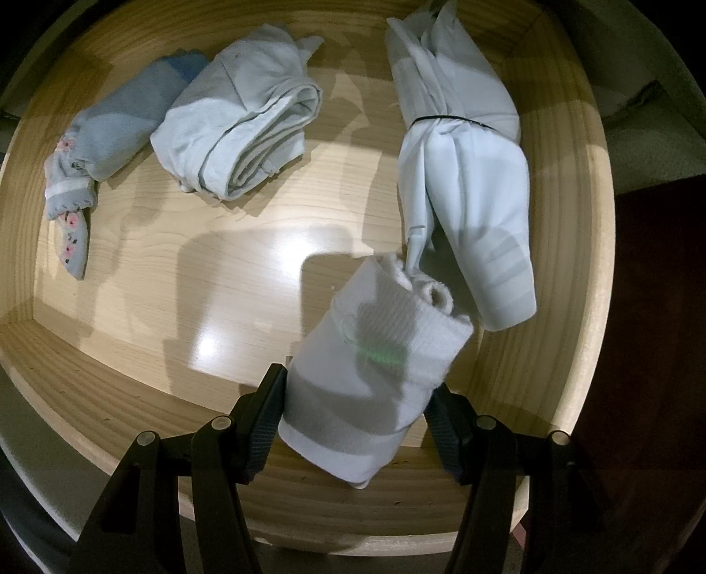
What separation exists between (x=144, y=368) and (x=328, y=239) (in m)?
0.137

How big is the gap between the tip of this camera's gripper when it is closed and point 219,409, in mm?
79

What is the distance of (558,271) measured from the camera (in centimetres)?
8.5

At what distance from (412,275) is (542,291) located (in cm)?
6.2

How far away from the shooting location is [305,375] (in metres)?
0.095

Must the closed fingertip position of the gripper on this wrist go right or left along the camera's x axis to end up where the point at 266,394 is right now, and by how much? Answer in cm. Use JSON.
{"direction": "left", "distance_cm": 3.1}

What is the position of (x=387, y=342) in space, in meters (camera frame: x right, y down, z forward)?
(0.011, 0.013, 0.080)

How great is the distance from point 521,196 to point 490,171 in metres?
0.014

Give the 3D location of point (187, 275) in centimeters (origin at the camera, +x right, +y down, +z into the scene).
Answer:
(-8.5, -1.2, 12.2)

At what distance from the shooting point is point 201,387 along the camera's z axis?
12.9 centimetres

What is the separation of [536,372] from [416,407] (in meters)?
0.054

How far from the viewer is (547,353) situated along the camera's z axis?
85 mm

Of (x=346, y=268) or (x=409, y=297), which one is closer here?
(x=409, y=297)

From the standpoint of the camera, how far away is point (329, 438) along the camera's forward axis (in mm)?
92

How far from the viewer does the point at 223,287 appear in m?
0.123

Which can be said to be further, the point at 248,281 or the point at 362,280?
the point at 248,281

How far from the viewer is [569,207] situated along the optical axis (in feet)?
0.255

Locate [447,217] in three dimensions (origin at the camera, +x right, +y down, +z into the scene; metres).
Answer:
(0.030, -0.026, 0.079)

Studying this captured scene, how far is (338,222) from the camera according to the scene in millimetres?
121

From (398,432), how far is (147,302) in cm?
14.5

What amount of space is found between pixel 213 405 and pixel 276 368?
0.063 metres

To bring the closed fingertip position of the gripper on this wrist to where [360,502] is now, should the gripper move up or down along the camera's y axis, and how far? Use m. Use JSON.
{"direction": "down", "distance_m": 0.056}

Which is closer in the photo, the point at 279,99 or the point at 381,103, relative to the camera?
the point at 279,99

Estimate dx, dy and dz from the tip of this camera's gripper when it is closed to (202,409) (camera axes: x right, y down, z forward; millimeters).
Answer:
(-88, 27, 3)

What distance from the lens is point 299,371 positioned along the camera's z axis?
9.7cm
